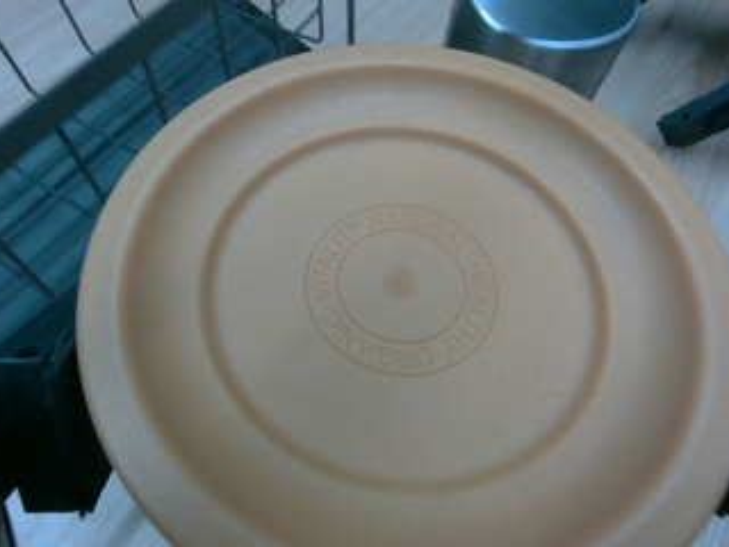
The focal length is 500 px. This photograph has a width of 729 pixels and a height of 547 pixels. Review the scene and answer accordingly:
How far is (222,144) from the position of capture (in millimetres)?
76

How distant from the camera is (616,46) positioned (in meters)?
0.137

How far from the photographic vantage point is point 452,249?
75mm

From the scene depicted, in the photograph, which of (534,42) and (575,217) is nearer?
(575,217)

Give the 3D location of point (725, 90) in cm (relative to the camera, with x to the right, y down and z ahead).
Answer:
(16.5, -8.4, 23.4)

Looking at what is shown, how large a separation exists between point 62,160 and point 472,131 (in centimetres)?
21.4

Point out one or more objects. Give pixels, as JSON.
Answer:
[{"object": "orange lid", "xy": [399, 297]}]

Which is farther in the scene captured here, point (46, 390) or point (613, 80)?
point (613, 80)

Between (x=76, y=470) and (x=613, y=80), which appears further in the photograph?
(x=613, y=80)

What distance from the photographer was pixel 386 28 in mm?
300

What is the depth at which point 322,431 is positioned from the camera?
0.207 ft

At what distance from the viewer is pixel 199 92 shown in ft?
0.832

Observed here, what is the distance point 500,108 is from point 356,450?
0.058 meters

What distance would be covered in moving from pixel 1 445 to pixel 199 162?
0.047m

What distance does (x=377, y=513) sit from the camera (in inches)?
2.28

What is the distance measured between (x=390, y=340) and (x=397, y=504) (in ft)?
0.069

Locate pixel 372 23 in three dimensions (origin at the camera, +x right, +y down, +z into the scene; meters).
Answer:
(0.005, -0.152, 0.301)

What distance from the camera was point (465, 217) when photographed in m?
0.077
